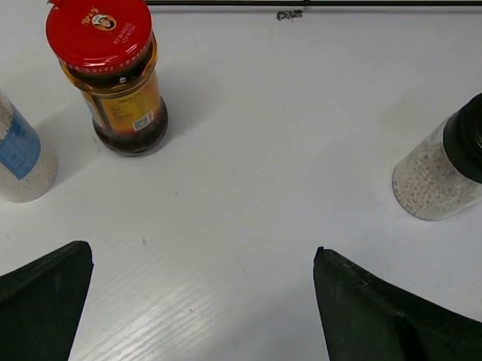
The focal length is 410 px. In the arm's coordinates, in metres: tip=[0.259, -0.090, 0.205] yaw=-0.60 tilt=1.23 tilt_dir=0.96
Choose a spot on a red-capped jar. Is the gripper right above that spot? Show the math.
Red-capped jar: at (102, 39)
Spot straight below the gripper: (205, 310)
Error right in the image ≈ -0.065 m
Error up in the image ≈ 0.146 m
Image right, in the arm's axes = (cos(yaw), sin(yaw)) = (cos(-0.60), sin(-0.60)) = (0.825, -0.565)
Image up, in the arm's axes = (-sin(yaw), cos(yaw)) = (0.565, 0.825)
Move = error right · image right + error up · image up = -0.065 · (0.825, -0.565) + 0.146 · (0.565, 0.825) = (0.029, 0.157) m
Target = tip + move = (0.259, -0.090) + (0.029, 0.157) = (0.288, 0.067) m
Distance to move = √(0.029² + 0.157²) = 0.160 m
Lined up (within 0.02 m)? 0.160 ≥ 0.02, so no
